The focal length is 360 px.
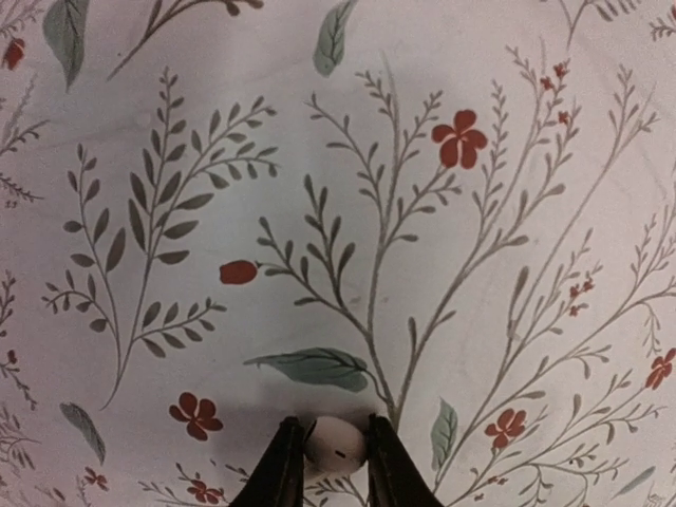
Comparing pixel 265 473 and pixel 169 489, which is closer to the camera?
pixel 265 473

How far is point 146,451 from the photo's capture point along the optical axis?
0.318 ft

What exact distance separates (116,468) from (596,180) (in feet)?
0.60

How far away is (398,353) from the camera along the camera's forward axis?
9.0 centimetres

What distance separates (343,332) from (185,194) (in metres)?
0.05

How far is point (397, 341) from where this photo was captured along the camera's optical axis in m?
0.09

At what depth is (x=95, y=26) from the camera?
7.2cm

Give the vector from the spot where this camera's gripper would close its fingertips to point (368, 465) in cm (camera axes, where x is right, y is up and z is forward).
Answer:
(1.0, -1.5, 0.3)

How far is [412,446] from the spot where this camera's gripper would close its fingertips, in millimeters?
25

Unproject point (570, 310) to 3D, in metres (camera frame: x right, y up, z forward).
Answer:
(0.069, -0.018, 0.089)

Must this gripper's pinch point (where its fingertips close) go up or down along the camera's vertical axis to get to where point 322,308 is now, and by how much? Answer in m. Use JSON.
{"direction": "up", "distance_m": 0.037}

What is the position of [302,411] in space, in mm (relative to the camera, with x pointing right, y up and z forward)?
(-9, -45, 93)

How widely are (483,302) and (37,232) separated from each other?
129mm

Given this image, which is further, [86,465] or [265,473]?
[86,465]

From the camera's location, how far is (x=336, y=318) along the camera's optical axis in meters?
0.09

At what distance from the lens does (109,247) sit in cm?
8.4

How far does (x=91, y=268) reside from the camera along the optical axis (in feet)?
0.28

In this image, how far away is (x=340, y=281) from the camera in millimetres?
86

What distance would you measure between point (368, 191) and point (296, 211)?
17 millimetres

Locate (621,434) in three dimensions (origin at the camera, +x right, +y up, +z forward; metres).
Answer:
(0.116, -0.075, 0.100)

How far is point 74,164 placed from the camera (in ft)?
0.26

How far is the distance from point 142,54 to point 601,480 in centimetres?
22.7

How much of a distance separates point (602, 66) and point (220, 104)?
0.11m

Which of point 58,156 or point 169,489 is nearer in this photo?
point 58,156

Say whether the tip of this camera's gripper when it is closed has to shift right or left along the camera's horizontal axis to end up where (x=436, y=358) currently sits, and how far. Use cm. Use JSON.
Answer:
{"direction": "right", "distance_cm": 2.7}
